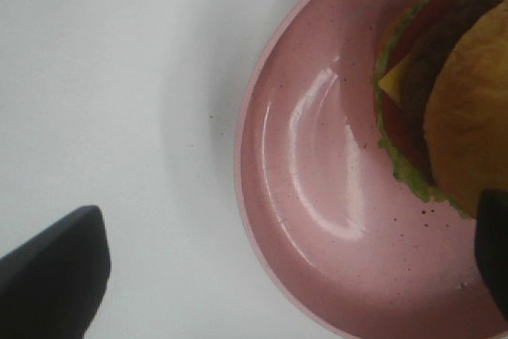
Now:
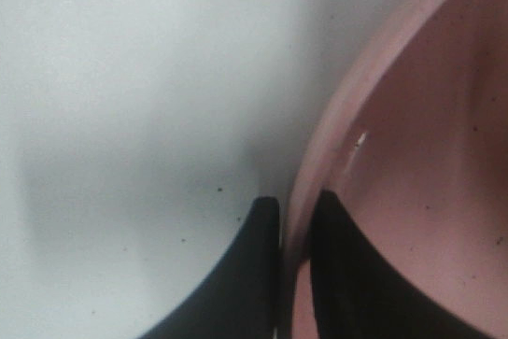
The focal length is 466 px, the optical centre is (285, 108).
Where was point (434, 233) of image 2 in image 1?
[326, 140]
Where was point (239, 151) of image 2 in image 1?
[221, 97]
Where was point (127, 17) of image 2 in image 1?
[166, 28]
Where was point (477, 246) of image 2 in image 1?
[351, 148]
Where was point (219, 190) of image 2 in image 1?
[211, 118]
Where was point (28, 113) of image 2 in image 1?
[117, 76]
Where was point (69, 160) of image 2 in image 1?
[135, 100]
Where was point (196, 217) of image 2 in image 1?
[199, 133]
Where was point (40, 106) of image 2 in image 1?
[123, 72]
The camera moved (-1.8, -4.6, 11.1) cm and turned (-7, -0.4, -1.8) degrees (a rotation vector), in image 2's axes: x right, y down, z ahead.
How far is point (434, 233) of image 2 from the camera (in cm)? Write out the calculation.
Match in image 1: (326, 140)
Lens distortion: small
Corrected for the turn = (326, 140) rotated by (7, 0.4, 1.8) degrees = (329, 84)
Shift in y = 84 - 233 = -149 px
Pixels from centre = 84 - 108 = -24 px
Depth = (focal length * move down - pixels from centre * move ahead) / shift = (466 * (-4.6) - (-24) * 11.1) / (-149) = (-2143.6 - (-266.4)) / (-149) = -1877.2 / (-149) = 12.6 cm
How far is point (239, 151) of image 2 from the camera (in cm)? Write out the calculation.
Match in image 1: (221, 97)
Lens distortion: small
Corrected for the turn = (221, 97) rotated by (7, 0.4, 1.8) degrees = (225, 38)
Shift in y = 38 - 151 = -113 px
Pixels from centre = 38 - 108 = -70 px
Depth = (focal length * move down - pixels from centre * move ahead) / shift = (466 * (-4.6) - (-70) * 11.1) / (-113) = (-2143.6 - (-777)) / (-113) = -1366.6 / (-113) = 12.1 cm
